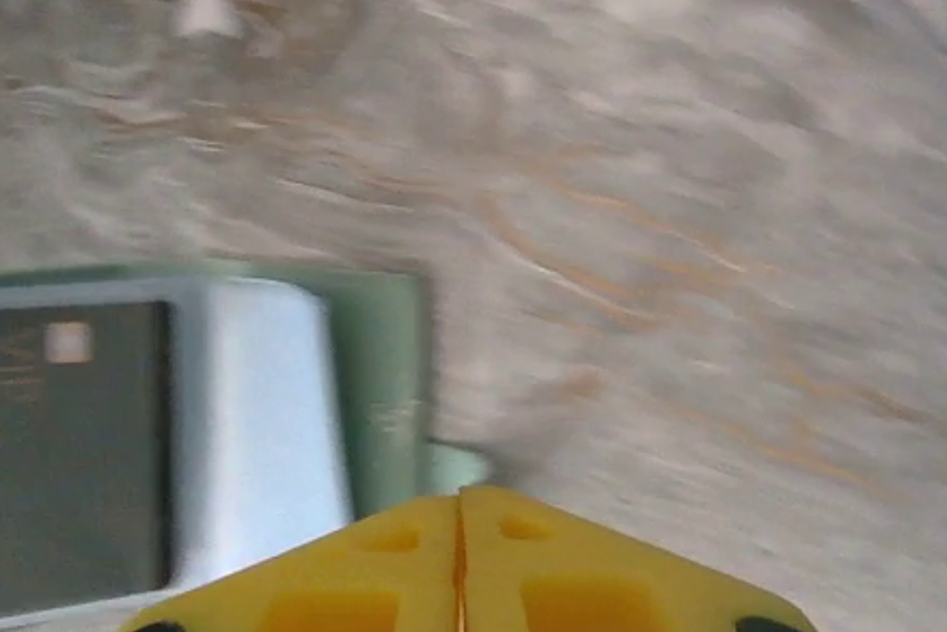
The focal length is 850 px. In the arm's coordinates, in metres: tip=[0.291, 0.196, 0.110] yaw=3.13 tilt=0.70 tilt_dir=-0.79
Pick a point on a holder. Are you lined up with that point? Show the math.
Holder: at (374, 341)
Where the gripper would land if it went straight down: (697, 388)
Offset right in the image ≈ -0.082 m
Offset up in the image ≈ 0.007 m
Image right, in the arm's axes = (cos(yaw), sin(yaw)) = (cos(3.13), sin(3.13)) = (-1.000, 0.012)
Image up, in the arm's axes = (-sin(yaw), cos(yaw)) = (-0.012, -1.000)
Move = offset right × image right + offset up × image up = -0.082 × (-1.000, 0.012) + 0.007 × (-0.012, -1.000) = (0.082, -0.008) m
Target = tip + move = (0.291, 0.196) + (0.082, -0.008) = (0.373, 0.188) m
Distance to move = √(0.082² + (-0.008)²) = 0.082 m
Lined up (within 0.02 m)? 0.082 ≥ 0.02, so no
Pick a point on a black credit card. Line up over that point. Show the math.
Black credit card: at (61, 449)
Where the gripper would land if it went straight down: (697, 388)
Offset right in the image ≈ -0.163 m
Offset up in the image ≈ -0.023 m
Image right, in the arm's axes = (cos(yaw), sin(yaw)) = (cos(3.13), sin(3.13)) = (-1.000, 0.012)
Image up, in the arm's axes = (-sin(yaw), cos(yaw)) = (-0.012, -1.000)
Move = offset right × image right + offset up × image up = -0.163 × (-1.000, 0.012) + (-0.023) × (-0.012, -1.000) = (0.163, 0.021) m
Target = tip + move = (0.291, 0.196) + (0.163, 0.021) = (0.454, 0.217) m
Distance to move = √(0.163² + 0.021²) = 0.164 m
Lined up already (within 0.02 m)? 0.164 ≥ 0.02, so no
